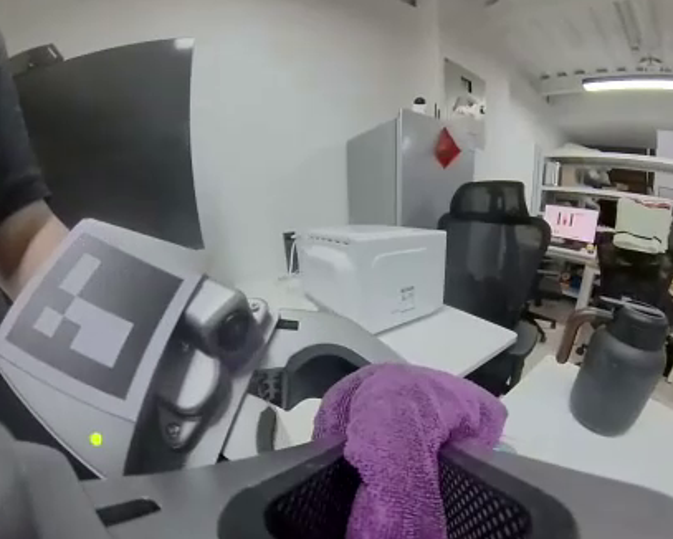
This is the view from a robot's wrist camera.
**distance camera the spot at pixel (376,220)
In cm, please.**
125.4 cm

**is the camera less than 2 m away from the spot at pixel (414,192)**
yep

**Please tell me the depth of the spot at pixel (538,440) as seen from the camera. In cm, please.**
24.2 cm

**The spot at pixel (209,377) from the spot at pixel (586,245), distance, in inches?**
115.5 in

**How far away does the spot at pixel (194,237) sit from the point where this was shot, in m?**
0.660 m

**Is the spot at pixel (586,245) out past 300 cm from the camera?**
nope

